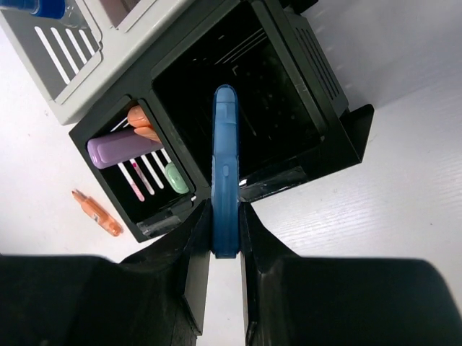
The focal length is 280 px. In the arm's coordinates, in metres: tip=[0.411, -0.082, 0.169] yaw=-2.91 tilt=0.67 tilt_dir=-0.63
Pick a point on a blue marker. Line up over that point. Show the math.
Blue marker: at (225, 158)
Spot straight below the gripper: (242, 192)
Gap right in the picture ≈ 0.003 m
Gap up in the picture ≈ 0.028 m
Picture right, in the arm's axes = (cos(yaw), sin(yaw)) = (cos(-2.91), sin(-2.91)) = (-0.973, -0.230)
Picture up, in the arm's axes = (-sin(yaw), cos(yaw)) = (0.230, -0.973)
Move = gap right × picture right + gap up × picture up = 0.003 × (-0.973, -0.230) + 0.028 × (0.230, -0.973) = (0.004, -0.028) m
Target = tip + move = (0.411, -0.082) + (0.004, -0.028) = (0.415, -0.110) m
Length of the move = √(0.004² + (-0.028)²) = 0.028 m
Lined up before the move (within 0.02 m)? 0.028 ≥ 0.02, so no
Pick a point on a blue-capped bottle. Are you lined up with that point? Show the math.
Blue-capped bottle: at (65, 11)
Spot straight below the gripper: (242, 192)
Gap right in the picture ≈ -0.145 m
Gap up in the picture ≈ 0.104 m
Picture right, in the arm's axes = (cos(yaw), sin(yaw)) = (cos(-2.91), sin(-2.91)) = (-0.973, -0.230)
Picture up, in the arm's axes = (-sin(yaw), cos(yaw)) = (0.230, -0.973)
Move = gap right × picture right + gap up × picture up = -0.145 × (-0.973, -0.230) + 0.104 × (0.230, -0.973) = (0.165, -0.068) m
Target = tip + move = (0.411, -0.082) + (0.165, -0.068) = (0.576, -0.150) m
Length of the move = √(0.165² + (-0.068)²) = 0.178 m
Lined up (within 0.02 m)? 0.178 ≥ 0.02, so no
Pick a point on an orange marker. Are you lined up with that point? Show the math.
Orange marker: at (89, 205)
Spot straight below the gripper: (242, 192)
Gap right in the picture ≈ -0.346 m
Gap up in the picture ≈ -0.155 m
Picture right, in the arm's axes = (cos(yaw), sin(yaw)) = (cos(-2.91), sin(-2.91)) = (-0.973, -0.230)
Picture up, in the arm's axes = (-sin(yaw), cos(yaw)) = (0.230, -0.973)
Move = gap right × picture right + gap up × picture up = -0.346 × (-0.973, -0.230) + (-0.155) × (0.230, -0.973) = (0.301, 0.230) m
Target = tip + move = (0.411, -0.082) + (0.301, 0.230) = (0.712, 0.148) m
Length of the move = √(0.301² + 0.230²) = 0.379 m
Lined up (within 0.02 m)? 0.379 ≥ 0.02, so no
